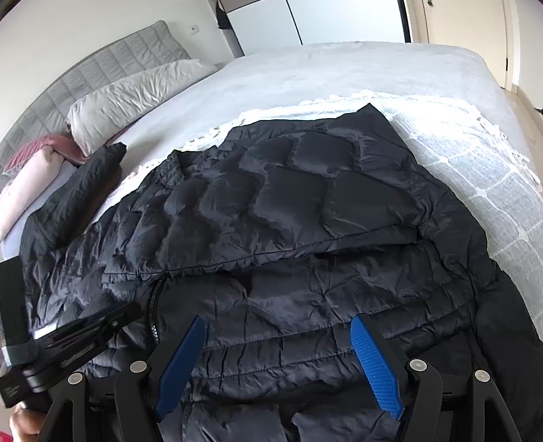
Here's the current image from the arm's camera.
* **point (299, 380) or point (165, 385) in front:** Point (165, 385)
* **nearer the camera, point (413, 200) or point (259, 154):** Point (413, 200)
* **3D distance between point (259, 154) and point (165, 385):** 27cm
* **real distance point (457, 223) to point (137, 314):** 31cm
* **camera distance difference point (457, 223) vs point (246, 430):** 5cm
* **camera-to-point (137, 314) distance:** 21cm
* **Euclidean distance point (246, 430) to point (413, 200):** 22cm
